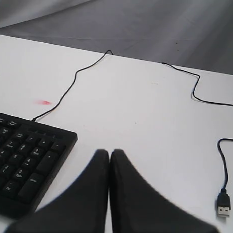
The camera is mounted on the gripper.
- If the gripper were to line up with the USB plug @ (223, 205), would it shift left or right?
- Right.
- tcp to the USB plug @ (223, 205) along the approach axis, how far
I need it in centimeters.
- About 15 cm.
